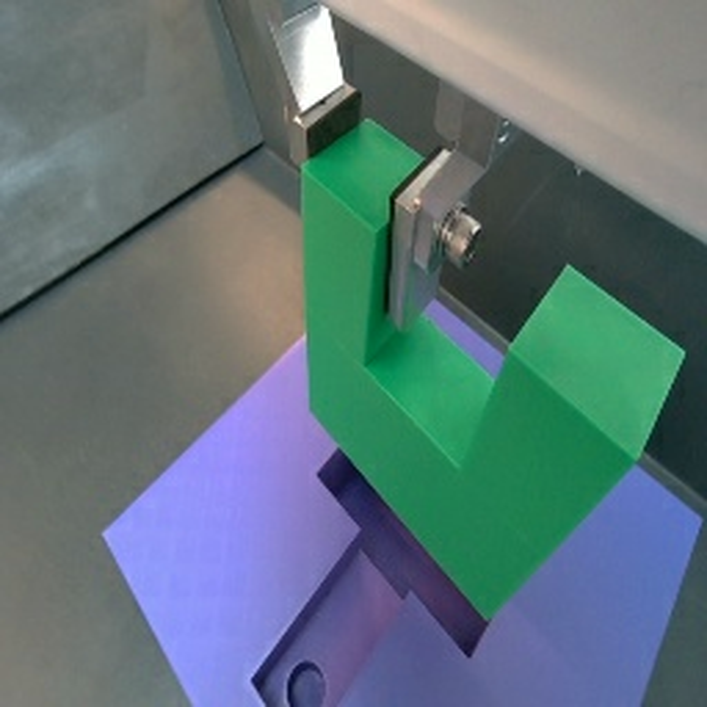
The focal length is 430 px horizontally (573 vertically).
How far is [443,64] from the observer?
0.076m

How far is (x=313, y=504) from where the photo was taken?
236 mm

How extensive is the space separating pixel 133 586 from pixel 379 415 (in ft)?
0.493

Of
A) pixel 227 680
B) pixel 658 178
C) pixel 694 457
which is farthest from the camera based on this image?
pixel 694 457

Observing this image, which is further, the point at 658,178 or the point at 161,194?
the point at 161,194

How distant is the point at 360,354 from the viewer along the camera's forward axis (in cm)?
14.7

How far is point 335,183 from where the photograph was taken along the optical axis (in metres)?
0.123

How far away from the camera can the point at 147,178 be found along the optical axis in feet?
1.418

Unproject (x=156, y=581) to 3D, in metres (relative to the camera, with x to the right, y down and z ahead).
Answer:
(-0.095, 0.086, 0.215)

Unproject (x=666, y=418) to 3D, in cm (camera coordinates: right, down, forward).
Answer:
(22.3, 3.4, 29.6)

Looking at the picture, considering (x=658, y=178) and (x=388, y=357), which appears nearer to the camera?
(x=658, y=178)

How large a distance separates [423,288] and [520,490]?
5.2cm

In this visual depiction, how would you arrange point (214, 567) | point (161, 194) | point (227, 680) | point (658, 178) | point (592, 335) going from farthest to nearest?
point (161, 194) → point (214, 567) → point (227, 680) → point (592, 335) → point (658, 178)

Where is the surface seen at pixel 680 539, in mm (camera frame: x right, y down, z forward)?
(177, 74, 226)

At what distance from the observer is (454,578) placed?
17.0cm

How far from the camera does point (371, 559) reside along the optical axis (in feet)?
0.854

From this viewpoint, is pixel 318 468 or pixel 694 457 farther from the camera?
pixel 694 457

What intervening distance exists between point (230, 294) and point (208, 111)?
0.601 feet

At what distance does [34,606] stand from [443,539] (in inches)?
10.05

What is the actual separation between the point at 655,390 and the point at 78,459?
34.1cm

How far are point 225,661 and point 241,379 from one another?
6.79 inches

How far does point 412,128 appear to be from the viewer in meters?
0.374

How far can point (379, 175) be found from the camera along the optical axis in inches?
4.93
